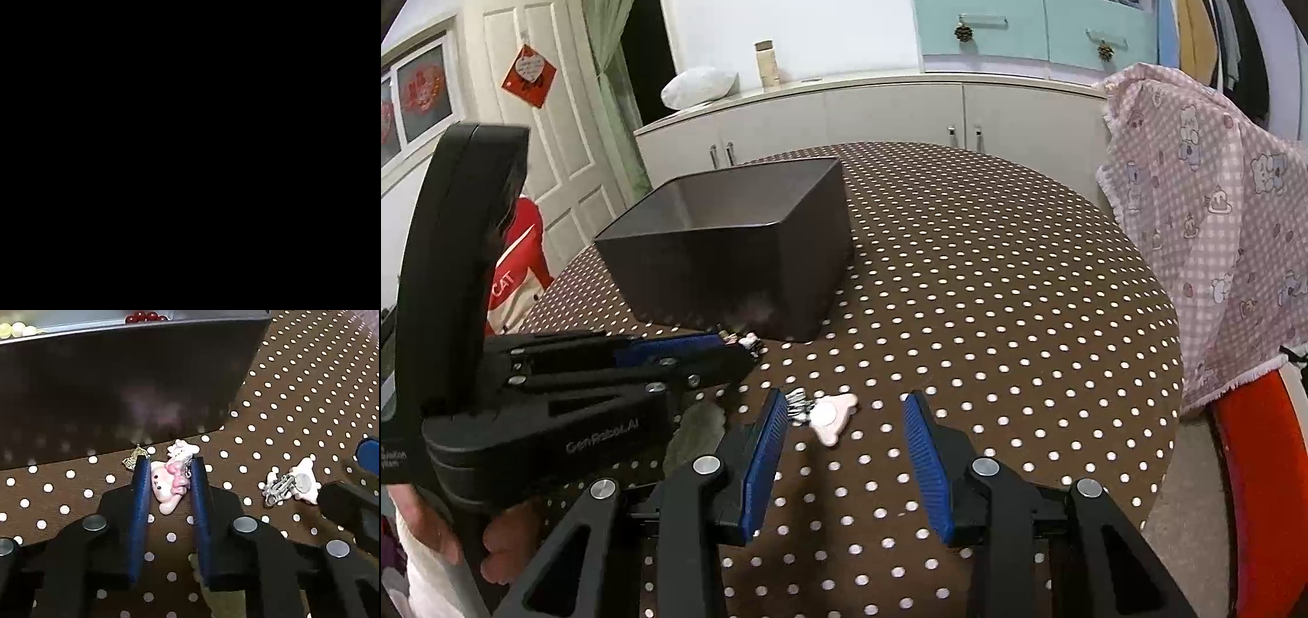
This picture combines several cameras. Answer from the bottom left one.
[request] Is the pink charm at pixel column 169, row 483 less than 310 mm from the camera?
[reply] yes
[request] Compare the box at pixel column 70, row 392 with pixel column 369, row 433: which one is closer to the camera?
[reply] the box at pixel column 70, row 392
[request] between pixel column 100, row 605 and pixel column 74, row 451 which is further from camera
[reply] pixel column 74, row 451
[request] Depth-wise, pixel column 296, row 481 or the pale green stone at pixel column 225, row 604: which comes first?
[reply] the pale green stone at pixel column 225, row 604
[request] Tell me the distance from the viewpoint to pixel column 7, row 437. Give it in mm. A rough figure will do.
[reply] 98 mm
